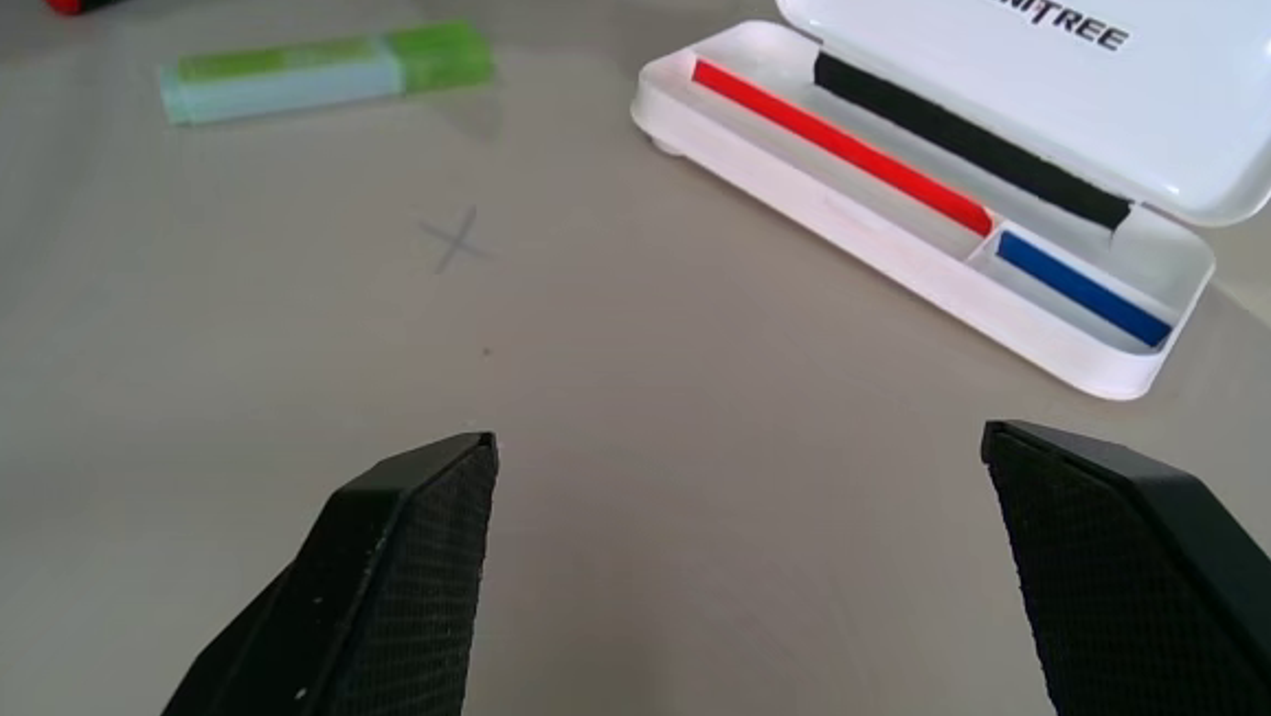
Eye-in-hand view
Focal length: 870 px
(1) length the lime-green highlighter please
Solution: 11.1 cm
